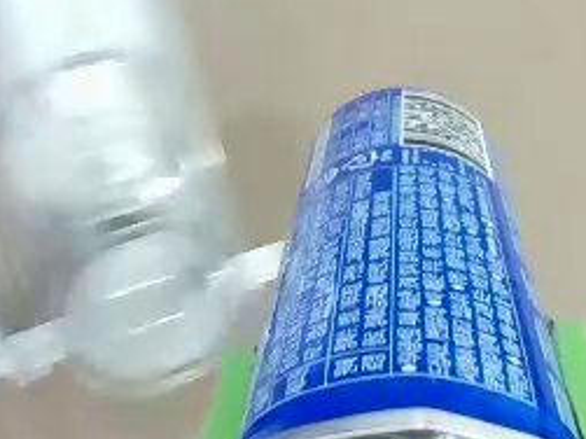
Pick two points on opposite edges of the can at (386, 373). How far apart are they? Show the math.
Real span ≈ 4.6 cm
Endpoints: (248, 401), (552, 341)
Apparent span = √((552 − 248)² + (401 − 341)²) = 310 px
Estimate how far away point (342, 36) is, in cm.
43.0
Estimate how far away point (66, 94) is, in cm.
25.3
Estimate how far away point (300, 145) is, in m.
0.421
